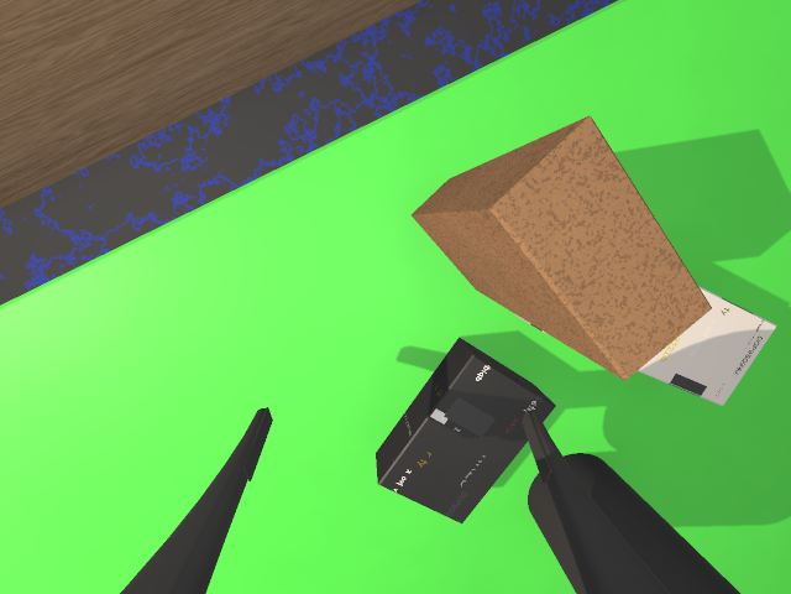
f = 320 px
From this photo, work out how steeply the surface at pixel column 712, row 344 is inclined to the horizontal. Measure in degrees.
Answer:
0
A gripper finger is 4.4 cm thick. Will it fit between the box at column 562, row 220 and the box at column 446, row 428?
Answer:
No
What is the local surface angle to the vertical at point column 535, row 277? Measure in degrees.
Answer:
1
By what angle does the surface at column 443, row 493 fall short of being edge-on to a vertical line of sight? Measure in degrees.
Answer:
90
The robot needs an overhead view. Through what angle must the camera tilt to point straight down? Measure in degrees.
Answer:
15
